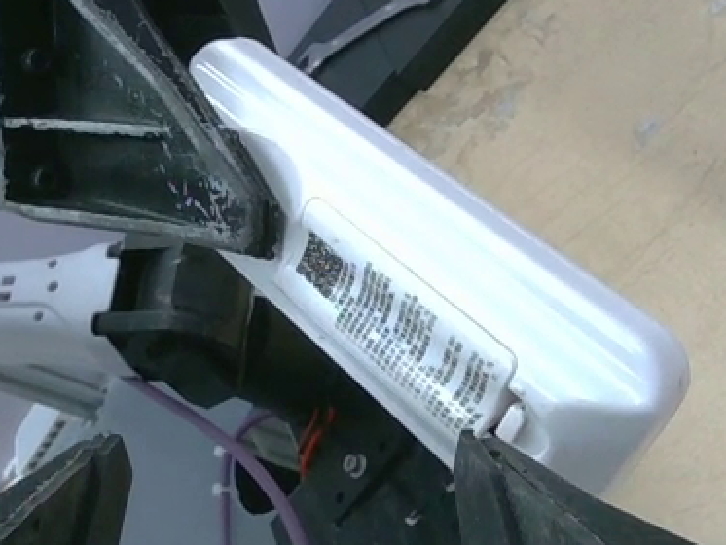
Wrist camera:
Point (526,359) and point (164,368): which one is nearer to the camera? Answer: point (526,359)
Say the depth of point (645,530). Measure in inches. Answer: 3.7
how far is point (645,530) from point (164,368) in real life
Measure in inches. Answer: 15.1
